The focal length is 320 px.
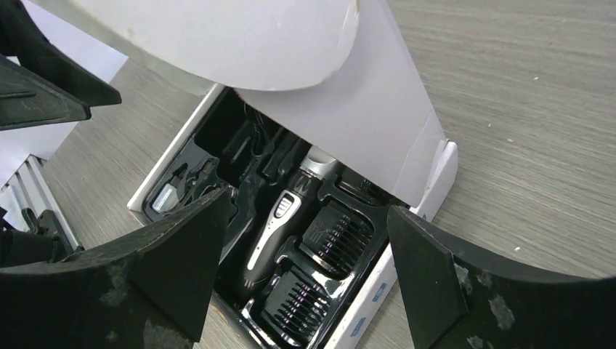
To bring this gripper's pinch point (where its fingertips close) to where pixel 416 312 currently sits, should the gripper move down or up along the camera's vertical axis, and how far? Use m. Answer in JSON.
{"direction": "down", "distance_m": 0.031}

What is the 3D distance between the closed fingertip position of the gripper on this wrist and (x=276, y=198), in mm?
138

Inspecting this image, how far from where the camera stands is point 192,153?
0.349 m

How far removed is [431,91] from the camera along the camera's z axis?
1.026 feet

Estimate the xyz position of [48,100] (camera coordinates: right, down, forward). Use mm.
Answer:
(-202, -58, 240)

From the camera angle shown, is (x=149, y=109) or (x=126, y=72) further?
(x=126, y=72)

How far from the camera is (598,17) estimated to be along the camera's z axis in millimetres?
271

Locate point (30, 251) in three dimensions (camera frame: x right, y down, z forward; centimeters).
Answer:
(-38.1, 10.3, 42.3)

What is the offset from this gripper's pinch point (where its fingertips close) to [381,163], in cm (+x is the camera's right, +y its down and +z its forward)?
(4.4, -2.4, 2.8)

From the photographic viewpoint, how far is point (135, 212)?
34.9cm

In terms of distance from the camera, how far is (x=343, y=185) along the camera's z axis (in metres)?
0.257

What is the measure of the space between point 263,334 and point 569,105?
30.3 centimetres

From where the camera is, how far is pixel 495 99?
0.924ft

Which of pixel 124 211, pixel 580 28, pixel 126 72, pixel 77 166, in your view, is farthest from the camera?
pixel 126 72

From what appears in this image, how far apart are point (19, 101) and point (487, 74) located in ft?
1.291

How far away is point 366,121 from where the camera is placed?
0.516ft

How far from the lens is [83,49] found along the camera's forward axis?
2.075 ft

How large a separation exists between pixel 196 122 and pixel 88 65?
1.535ft

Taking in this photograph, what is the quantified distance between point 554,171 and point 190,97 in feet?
1.522

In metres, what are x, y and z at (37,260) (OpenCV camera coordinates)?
(-0.376, 0.117, 0.429)

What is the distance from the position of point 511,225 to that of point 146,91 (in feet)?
1.882

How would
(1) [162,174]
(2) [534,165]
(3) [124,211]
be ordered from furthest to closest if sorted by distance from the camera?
(3) [124,211]
(1) [162,174]
(2) [534,165]

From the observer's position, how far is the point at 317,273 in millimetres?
235

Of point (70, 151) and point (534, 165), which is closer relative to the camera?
point (534, 165)

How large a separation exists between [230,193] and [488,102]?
0.840 feet

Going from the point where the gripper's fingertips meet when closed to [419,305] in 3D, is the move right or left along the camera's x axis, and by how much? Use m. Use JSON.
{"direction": "right", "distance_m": 0.041}
